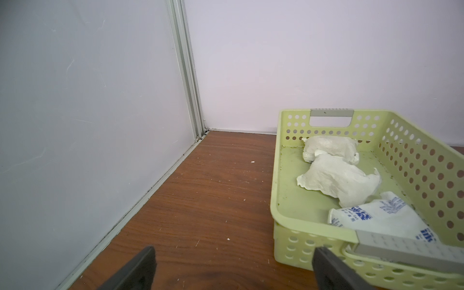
the basket at column 419, row 166 left or right of hand: right
fingertip approach distance the basket at column 419, row 166 (cm): 14.6
